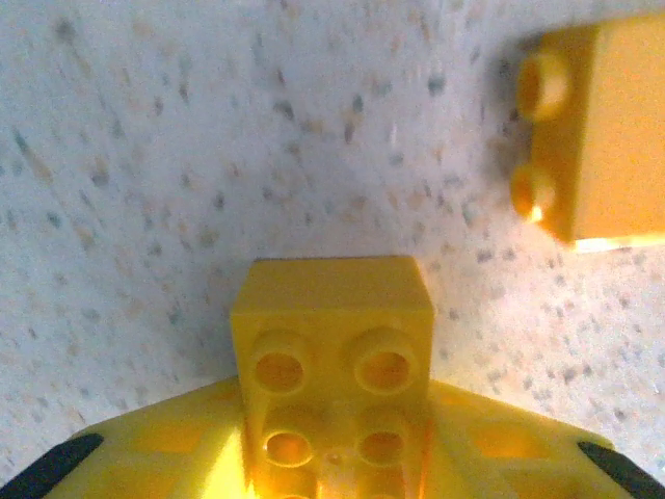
[request] Range to the yellow lego at pixel (x=330, y=343)? Reply in plain English.
[reply] Close to 2.6 in.
[request] Range to the point at (x=89, y=383)? Reply in plain English.
[reply] Close to 3.6 in.
[request] Range to the point at (x=316, y=439)? Reply in plain English.
[reply] Close to 2.9 in.
[request] Range to the point at (x=391, y=347)? Reply in plain English.
[reply] Close to 2.5 in.
